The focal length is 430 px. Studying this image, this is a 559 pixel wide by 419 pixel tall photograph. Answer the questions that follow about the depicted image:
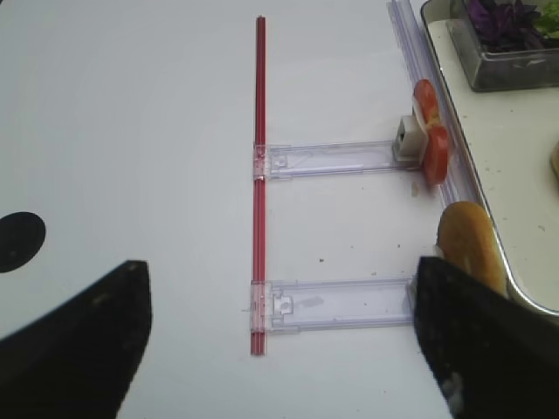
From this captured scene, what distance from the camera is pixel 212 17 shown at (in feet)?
1.765

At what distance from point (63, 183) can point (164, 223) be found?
0.116 m

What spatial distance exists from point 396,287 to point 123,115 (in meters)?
0.324

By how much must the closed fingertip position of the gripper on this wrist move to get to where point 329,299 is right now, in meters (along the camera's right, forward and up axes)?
(0.037, 0.210, -0.057)

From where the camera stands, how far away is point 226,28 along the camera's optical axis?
0.523 m

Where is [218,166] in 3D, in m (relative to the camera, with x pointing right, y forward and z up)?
(-0.059, 0.410, 0.022)

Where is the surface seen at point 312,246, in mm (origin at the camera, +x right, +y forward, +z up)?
(26, 357, -48)

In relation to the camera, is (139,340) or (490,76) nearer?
(139,340)

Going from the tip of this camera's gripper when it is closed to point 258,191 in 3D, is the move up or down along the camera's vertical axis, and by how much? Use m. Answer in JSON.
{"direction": "up", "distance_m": 0.026}

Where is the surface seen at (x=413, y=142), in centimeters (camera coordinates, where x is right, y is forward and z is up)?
(11.3, 36.5, 4.0)

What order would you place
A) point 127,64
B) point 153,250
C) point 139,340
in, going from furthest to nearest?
point 127,64 > point 153,250 > point 139,340

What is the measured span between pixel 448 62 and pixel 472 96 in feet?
0.175

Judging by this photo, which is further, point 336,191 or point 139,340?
point 336,191

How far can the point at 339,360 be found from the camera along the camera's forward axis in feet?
1.008

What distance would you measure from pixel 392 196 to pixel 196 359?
0.208 m

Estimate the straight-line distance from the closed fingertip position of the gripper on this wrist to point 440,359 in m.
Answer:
0.043

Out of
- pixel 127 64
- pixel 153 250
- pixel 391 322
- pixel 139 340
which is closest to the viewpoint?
pixel 139 340

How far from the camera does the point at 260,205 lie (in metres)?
0.382

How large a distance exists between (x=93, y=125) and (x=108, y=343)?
0.403 metres

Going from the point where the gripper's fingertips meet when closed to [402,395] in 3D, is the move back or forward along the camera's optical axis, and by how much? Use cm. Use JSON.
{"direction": "forward", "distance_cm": 17.1}

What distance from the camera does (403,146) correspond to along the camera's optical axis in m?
0.375

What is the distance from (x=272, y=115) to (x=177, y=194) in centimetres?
12.6

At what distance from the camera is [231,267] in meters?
0.352

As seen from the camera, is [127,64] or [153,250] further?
[127,64]

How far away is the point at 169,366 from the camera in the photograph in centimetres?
31.4

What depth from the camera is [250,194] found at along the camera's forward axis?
390mm

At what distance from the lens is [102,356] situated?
9.2 centimetres
